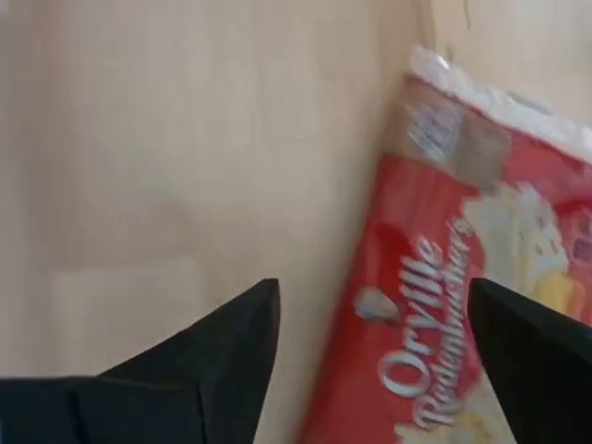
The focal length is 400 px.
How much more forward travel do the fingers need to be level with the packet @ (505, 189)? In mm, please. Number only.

50

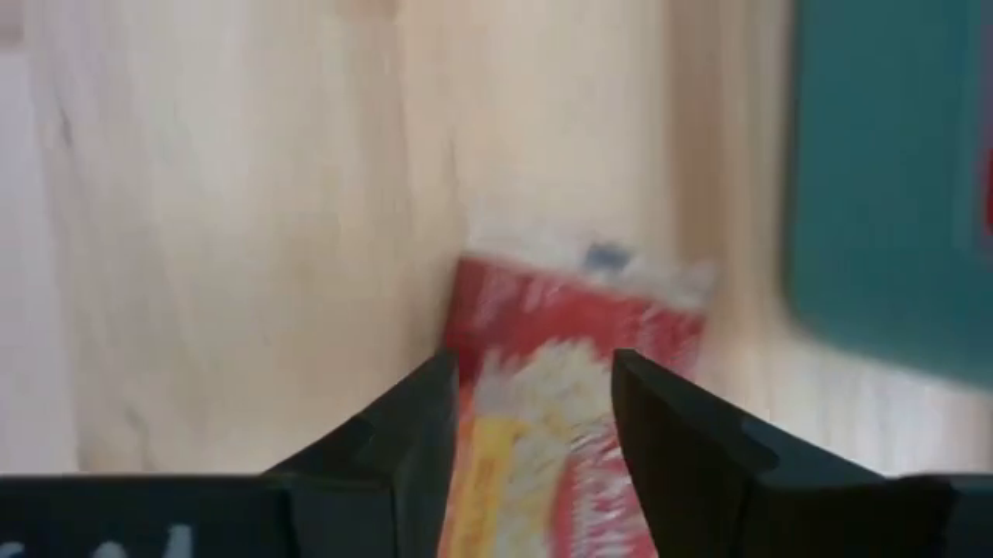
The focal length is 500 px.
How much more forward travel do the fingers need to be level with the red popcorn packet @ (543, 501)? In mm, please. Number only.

39

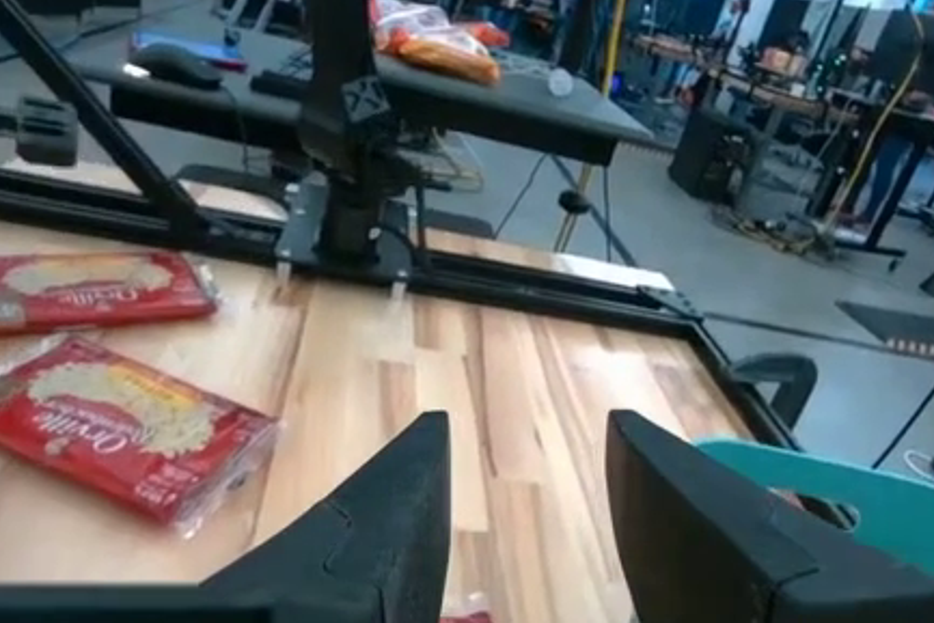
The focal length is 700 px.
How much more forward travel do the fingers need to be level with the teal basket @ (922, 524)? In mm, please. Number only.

194

